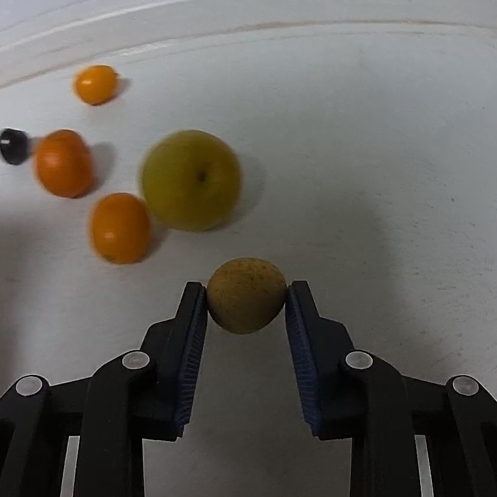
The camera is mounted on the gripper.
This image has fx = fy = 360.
Using clock directions with 12 straight ahead, is the orange at column 121, row 216 nearer 3 o'clock or 9 o'clock for someone behind the camera facing the same way?
A) 9 o'clock
B) 3 o'clock
Answer: A
Which way should the wrist shift in the image, right or left, to go from hovering above the speckled tan fruit at column 248, row 287 to hovering above the orange at column 121, row 216?
A) right
B) left
Answer: B
